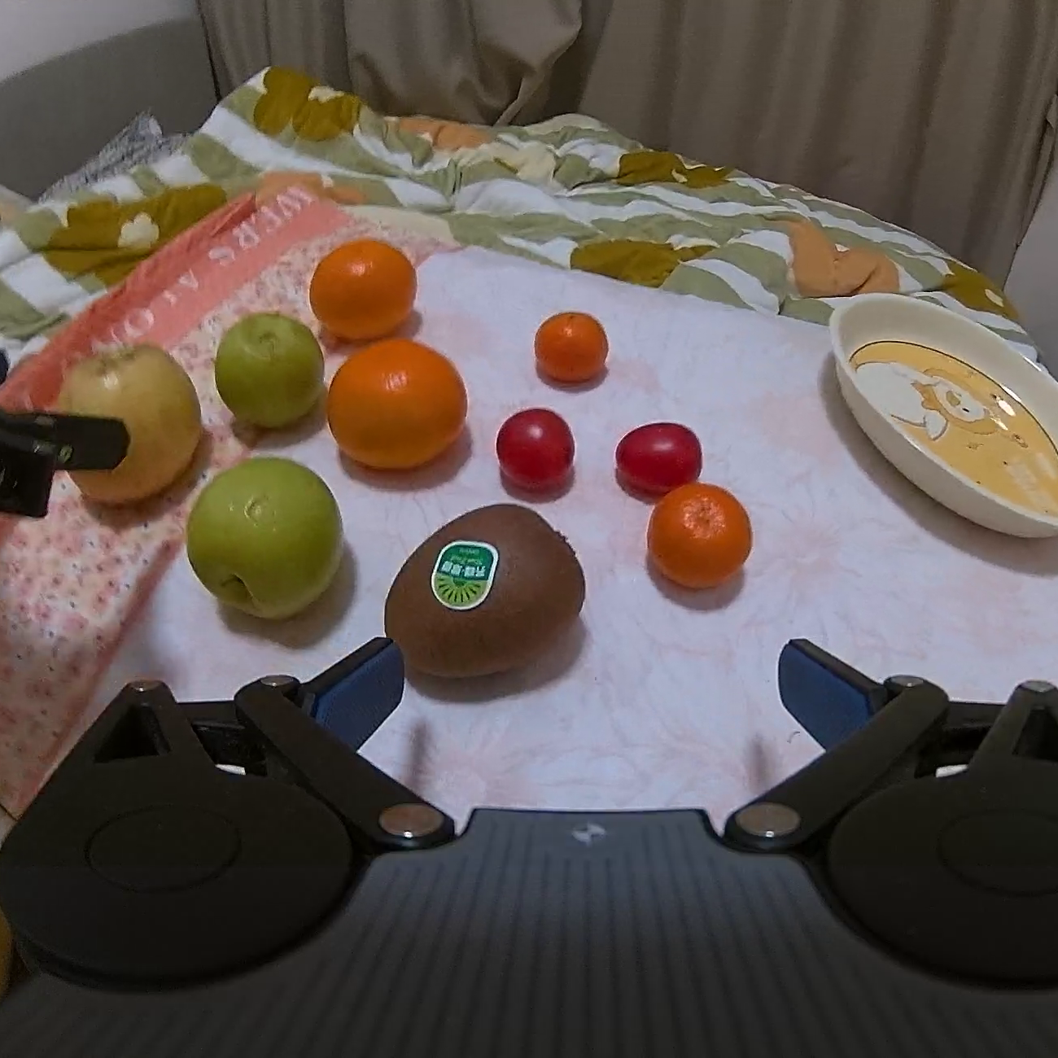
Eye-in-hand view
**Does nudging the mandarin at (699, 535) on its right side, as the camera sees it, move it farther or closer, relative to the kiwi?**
closer

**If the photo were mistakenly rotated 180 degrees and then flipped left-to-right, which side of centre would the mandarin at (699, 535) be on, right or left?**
right

